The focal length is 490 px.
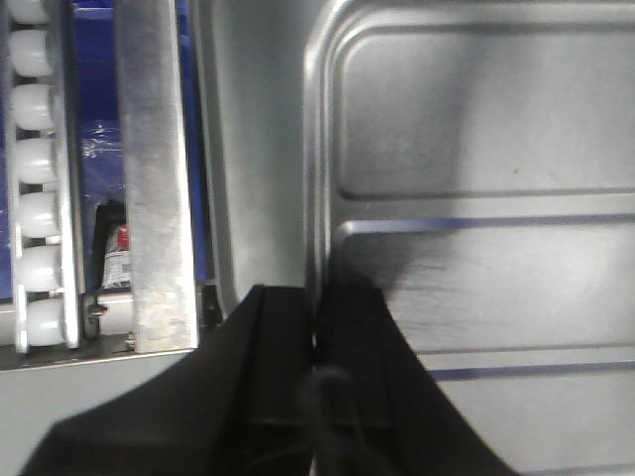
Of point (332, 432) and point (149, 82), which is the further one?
point (149, 82)

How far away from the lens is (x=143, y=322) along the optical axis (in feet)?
0.860

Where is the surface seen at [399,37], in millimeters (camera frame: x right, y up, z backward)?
(23, 44, -121)

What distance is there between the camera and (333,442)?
0.216 ft

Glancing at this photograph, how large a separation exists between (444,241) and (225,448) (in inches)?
3.44

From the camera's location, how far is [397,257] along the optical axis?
0.131m

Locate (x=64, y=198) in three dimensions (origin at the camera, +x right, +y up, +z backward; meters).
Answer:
(-0.147, 0.010, -0.302)

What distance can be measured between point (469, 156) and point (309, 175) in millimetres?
42

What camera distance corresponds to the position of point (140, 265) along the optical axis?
0.903 ft

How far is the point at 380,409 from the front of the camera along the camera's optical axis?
73mm

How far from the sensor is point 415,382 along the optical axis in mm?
79

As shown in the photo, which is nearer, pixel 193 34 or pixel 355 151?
pixel 355 151

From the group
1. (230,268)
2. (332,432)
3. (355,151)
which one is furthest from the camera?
(230,268)

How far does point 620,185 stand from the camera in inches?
5.14

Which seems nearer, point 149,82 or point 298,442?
point 298,442

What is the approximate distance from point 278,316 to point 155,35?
0.250 metres

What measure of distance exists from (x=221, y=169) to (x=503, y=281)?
0.538 ft

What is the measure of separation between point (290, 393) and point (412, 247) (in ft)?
0.212

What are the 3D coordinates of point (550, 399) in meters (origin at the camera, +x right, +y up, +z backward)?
(0.071, -0.053, -0.144)

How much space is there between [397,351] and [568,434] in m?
0.094

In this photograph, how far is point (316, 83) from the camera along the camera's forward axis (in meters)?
0.119

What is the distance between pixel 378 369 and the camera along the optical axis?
3.26 inches

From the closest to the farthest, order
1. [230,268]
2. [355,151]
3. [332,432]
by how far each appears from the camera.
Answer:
[332,432], [355,151], [230,268]
